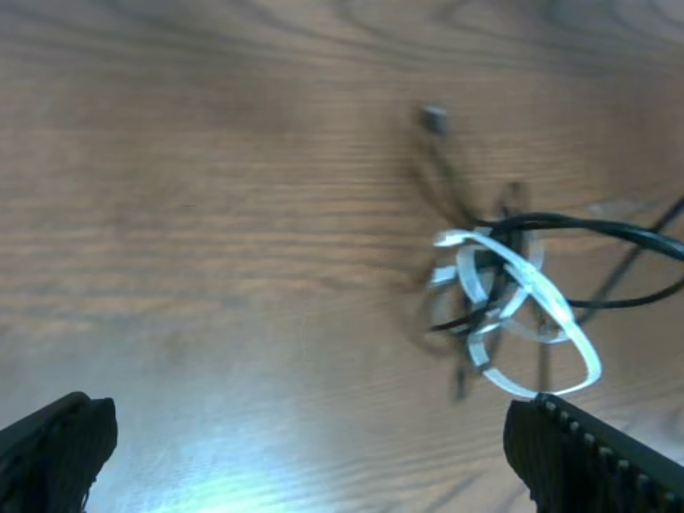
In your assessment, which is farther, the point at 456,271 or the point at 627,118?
the point at 627,118

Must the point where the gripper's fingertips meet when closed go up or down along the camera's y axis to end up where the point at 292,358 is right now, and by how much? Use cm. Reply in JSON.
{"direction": "down", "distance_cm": 4.6}

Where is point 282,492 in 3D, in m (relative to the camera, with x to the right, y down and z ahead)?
(-0.046, 0.180, 0.350)

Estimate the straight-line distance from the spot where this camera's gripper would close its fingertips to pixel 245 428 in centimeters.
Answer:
27.4

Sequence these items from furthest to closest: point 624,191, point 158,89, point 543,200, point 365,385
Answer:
point 624,191
point 543,200
point 365,385
point 158,89

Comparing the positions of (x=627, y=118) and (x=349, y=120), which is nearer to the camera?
(x=349, y=120)

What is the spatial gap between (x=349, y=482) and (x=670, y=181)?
1.615 feet

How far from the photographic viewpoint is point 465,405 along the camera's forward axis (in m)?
0.420

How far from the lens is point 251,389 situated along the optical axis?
347 mm

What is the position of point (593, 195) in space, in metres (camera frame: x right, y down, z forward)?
(0.265, -0.064, 0.504)

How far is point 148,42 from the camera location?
339 mm

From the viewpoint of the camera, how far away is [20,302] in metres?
0.292

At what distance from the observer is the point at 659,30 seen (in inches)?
22.43

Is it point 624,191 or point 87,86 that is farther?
point 624,191

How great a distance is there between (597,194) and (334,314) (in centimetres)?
32.5

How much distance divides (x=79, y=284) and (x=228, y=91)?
18.3 centimetres

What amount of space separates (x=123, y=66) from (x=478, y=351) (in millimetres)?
378

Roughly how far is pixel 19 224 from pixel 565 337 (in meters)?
0.482

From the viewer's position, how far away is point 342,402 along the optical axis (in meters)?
0.375

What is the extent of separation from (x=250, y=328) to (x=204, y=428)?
79 mm

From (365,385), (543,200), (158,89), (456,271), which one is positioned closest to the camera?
(158,89)

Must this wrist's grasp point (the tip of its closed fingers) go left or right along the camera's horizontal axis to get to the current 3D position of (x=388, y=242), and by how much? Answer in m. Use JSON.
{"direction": "right", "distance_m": 0.046}

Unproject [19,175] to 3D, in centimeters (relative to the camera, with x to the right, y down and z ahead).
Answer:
(-21.9, -5.5, 29.8)

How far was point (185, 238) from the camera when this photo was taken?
338 mm

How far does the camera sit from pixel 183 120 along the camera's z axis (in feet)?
1.130

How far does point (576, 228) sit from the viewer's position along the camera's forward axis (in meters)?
0.490

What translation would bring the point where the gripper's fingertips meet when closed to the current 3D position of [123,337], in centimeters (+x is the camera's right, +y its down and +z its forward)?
(-14.7, 2.3, 22.1)
